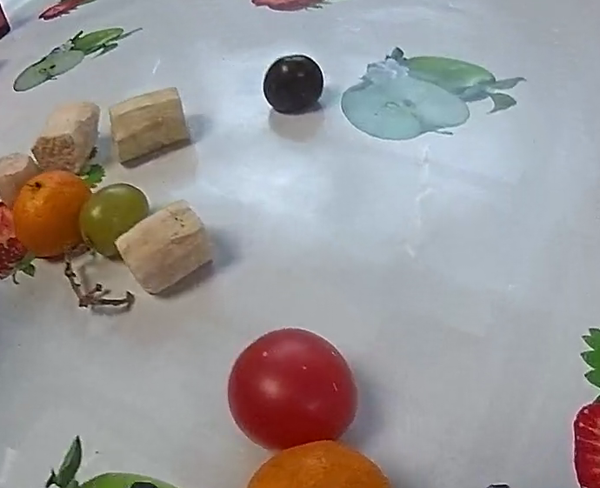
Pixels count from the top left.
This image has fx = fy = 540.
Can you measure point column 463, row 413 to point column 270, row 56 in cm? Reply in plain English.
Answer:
23.3 centimeters or so.
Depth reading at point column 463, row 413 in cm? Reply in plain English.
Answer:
Roughly 13.7 centimeters.
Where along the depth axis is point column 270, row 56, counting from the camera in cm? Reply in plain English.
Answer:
About 29.8 centimeters.
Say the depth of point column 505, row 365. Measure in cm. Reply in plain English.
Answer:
I'd estimate 14.5 centimeters.
